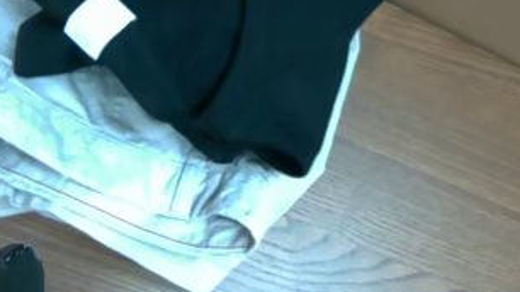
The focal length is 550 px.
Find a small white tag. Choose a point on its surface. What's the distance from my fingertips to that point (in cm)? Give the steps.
Where the fingertips would meet: pixel (303, 276), depth ≈ 9.5 cm
Small white tag: pixel (101, 17), depth ≈ 31.4 cm
Forward = object depth - fingertip depth = 31.4 - 9.5 = 21.9 cm
Right of the fingertips ≈ -11.8 cm
Down from the fingertips ≈ -7.0 cm
Straight-line distance = sqrt(forward^2 + right^2 + down^2) = sqrt(21.9^2 + (-11.8)^2 + (-7.0)^2) = 25.8 cm
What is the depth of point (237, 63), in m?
0.334
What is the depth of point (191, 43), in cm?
32.9
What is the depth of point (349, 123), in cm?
52.8
